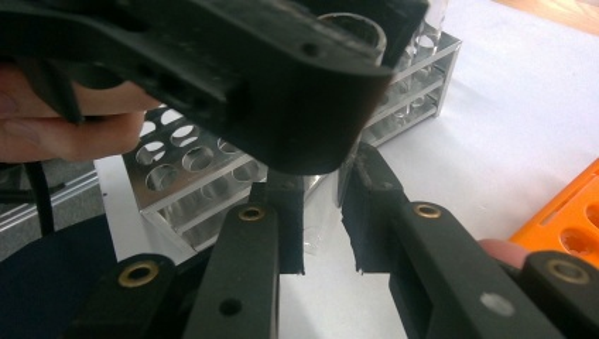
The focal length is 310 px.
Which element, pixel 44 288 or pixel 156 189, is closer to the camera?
pixel 156 189

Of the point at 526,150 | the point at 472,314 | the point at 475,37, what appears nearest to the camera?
the point at 472,314

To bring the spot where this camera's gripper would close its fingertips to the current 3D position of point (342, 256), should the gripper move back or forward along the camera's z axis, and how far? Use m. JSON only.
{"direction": "forward", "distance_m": 0.098}

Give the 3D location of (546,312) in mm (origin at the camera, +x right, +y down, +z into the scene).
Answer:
(52, 30, 64)

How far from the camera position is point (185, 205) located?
202 millimetres

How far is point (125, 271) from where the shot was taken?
0.224ft

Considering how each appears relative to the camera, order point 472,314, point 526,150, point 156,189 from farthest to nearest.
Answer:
1. point 526,150
2. point 156,189
3. point 472,314

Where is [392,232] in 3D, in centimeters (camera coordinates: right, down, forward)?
(2.8, 1.9, 9.2)

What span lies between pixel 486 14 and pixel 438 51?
21.9 cm

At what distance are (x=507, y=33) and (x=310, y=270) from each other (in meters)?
0.341

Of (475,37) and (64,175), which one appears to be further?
(64,175)

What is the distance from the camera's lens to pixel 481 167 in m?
0.239

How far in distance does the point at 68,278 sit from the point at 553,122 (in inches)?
17.33

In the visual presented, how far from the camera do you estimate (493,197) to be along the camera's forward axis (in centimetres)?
22.2

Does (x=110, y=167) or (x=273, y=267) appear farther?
(x=110, y=167)

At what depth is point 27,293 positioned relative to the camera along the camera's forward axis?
0.265 metres

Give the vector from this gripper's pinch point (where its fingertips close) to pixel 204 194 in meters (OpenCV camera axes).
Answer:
(-0.072, 0.008, 0.093)

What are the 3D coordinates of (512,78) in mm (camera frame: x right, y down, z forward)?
(207, -89, 294)

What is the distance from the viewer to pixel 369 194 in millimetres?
90

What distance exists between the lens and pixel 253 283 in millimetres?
62

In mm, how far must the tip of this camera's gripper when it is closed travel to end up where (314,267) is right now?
112

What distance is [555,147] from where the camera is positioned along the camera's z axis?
0.241 m

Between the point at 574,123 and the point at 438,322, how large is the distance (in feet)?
0.930

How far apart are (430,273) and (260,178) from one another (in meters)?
0.152

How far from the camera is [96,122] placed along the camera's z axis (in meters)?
0.102

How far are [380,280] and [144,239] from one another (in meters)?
0.179

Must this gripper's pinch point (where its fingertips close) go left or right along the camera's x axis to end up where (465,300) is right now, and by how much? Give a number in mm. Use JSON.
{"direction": "right", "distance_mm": 22}
